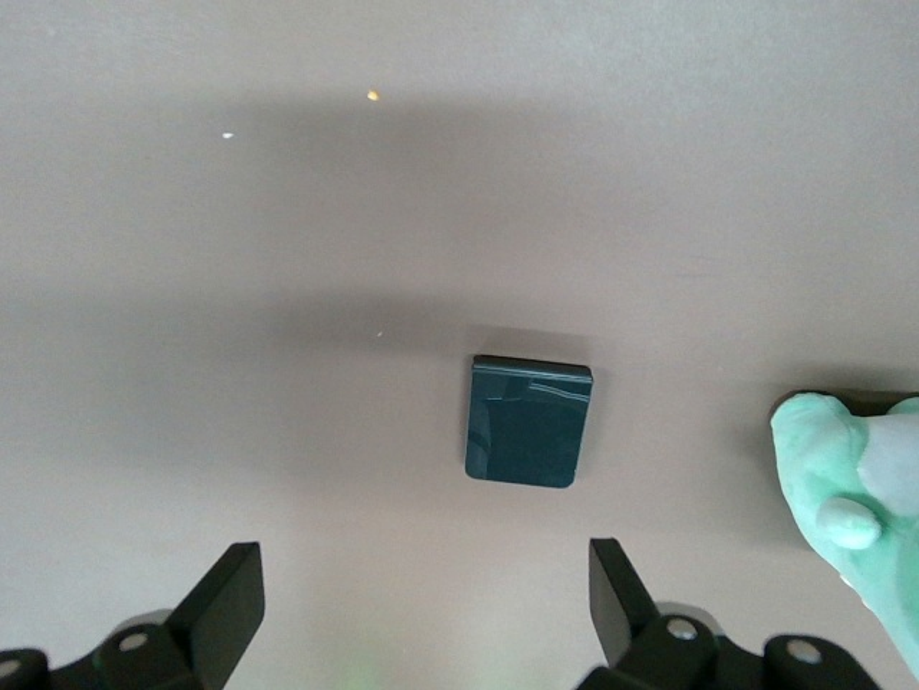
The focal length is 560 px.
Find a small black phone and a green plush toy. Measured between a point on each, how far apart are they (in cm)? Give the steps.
Small black phone: at (529, 423), depth ~ 34.2 cm
Green plush toy: at (862, 505), depth ~ 25.7 cm
Offset across the image ~ 14.8 cm
Depth offset = 34.2 - 25.7 = 8.5 cm
Total distance = sqrt(offset across the image**2 + depth offset**2) = sqrt(14.8**2 + 8.5**2) = 17.1 cm
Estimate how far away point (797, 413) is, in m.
0.314
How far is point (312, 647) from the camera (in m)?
0.483
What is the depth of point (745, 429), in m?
0.341
